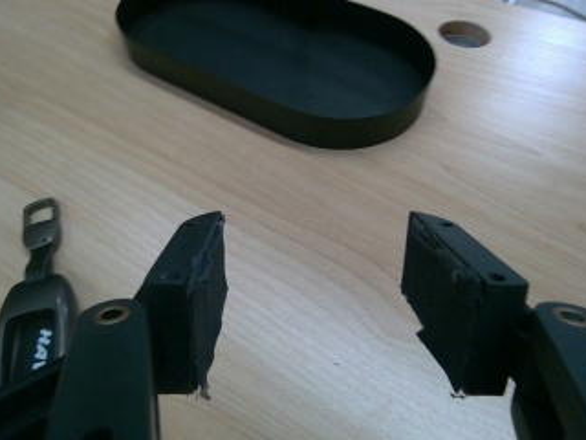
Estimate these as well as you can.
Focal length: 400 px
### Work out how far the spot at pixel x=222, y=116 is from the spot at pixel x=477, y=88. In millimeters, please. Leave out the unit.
215

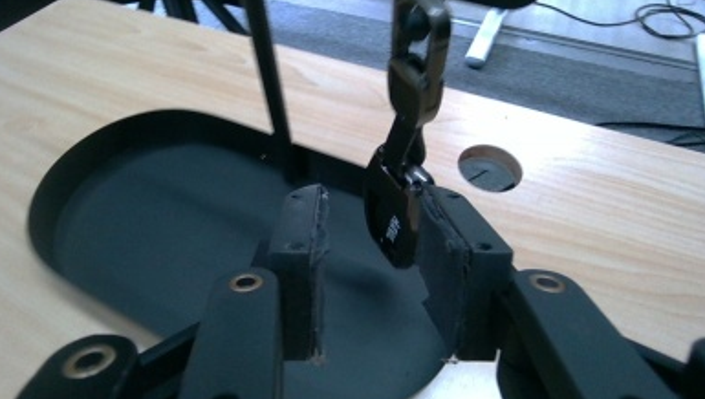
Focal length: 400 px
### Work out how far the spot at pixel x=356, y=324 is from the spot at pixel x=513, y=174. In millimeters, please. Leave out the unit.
179

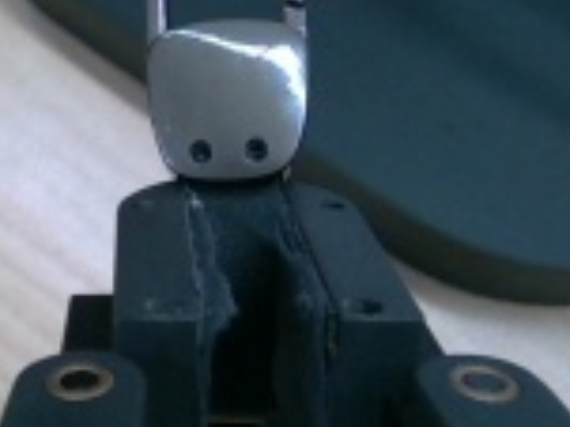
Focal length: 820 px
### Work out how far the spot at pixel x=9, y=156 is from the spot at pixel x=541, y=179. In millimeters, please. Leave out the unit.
175

